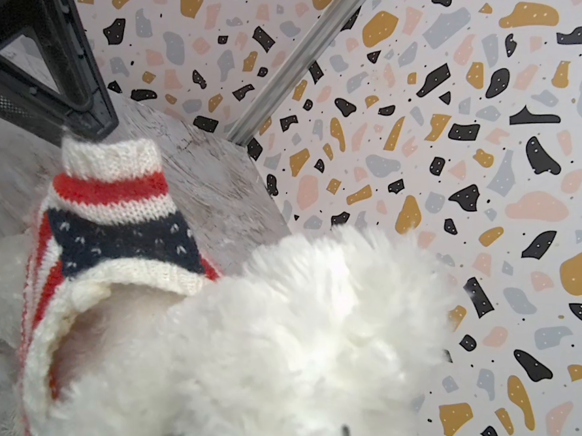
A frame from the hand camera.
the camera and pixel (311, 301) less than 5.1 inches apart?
yep

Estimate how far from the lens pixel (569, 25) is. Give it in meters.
roughly 0.65 meters

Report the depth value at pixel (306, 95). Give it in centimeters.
roughly 89 centimeters

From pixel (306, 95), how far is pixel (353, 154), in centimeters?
roughly 16 centimeters

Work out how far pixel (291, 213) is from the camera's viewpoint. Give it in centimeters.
roughly 86 centimeters

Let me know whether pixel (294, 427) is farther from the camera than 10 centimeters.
nope

